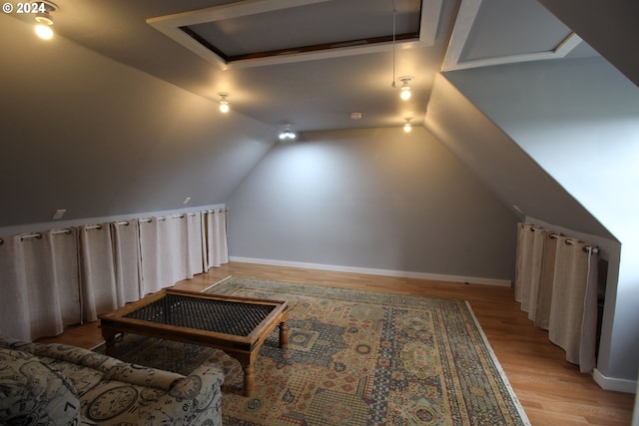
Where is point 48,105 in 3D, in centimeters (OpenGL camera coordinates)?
(-189, 75, -191)

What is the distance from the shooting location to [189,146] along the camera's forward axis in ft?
10.8

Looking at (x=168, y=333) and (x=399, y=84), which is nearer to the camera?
(x=168, y=333)

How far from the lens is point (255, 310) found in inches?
100.0

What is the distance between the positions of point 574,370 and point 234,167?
4.70m

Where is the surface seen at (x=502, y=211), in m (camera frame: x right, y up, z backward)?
(2.71, 0.03, -4.04)

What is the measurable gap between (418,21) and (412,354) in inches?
101

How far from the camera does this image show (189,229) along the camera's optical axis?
4.41m

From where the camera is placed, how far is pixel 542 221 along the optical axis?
3213 millimetres

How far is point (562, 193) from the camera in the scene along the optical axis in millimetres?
2037

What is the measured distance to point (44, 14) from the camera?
54.1 inches

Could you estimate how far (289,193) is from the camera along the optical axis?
5.00m

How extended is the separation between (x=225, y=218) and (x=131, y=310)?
2.91m

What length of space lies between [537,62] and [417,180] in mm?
2505

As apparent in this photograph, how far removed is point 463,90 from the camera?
2.06m

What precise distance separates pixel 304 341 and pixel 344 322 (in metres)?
0.57

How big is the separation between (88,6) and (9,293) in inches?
103

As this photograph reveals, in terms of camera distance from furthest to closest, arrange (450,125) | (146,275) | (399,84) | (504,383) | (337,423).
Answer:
(146,275)
(450,125)
(399,84)
(504,383)
(337,423)

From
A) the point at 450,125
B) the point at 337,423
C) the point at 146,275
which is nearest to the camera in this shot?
the point at 337,423

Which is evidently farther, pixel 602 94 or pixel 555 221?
pixel 555 221

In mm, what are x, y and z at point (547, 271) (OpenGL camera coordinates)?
(2401, -620, -2873)

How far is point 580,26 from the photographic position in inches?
37.9

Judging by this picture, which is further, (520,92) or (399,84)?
(399,84)
